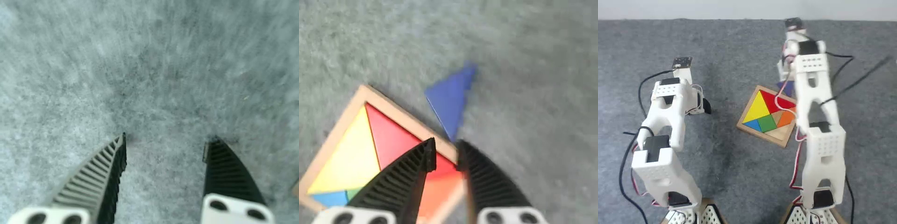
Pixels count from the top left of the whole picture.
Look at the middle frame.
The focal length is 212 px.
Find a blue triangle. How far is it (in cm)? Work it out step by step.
Pixel: (451, 95)
Endpoints: (425, 92), (465, 103)
Size in pixels = √((465 - 425)² + (103 - 92)²) = 41 px
Real size ≈ 3.4 cm
Distance = focal length × real size / size in pixels = 212 × 3.4 / 41 = 17.6 cm
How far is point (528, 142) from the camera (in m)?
0.186
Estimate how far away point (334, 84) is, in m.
0.177
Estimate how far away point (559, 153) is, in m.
0.188
